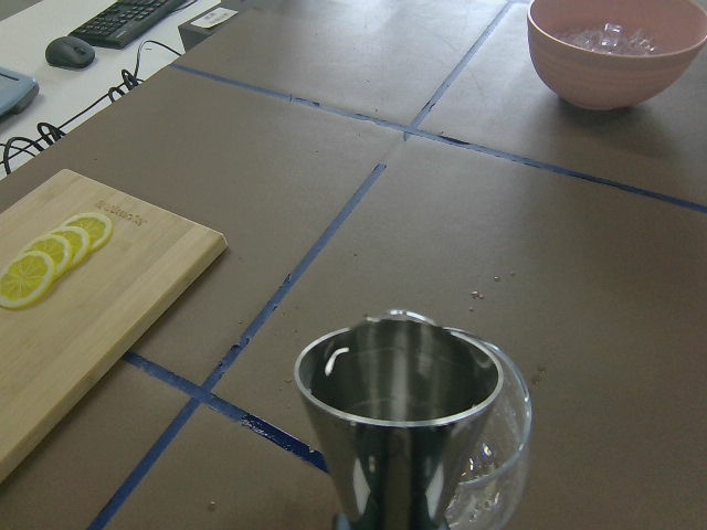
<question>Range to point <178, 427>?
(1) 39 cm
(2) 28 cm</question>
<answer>(1)</answer>
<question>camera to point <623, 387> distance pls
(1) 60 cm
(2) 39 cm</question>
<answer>(2)</answer>
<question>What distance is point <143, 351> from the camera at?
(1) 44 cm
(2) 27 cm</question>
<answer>(1)</answer>
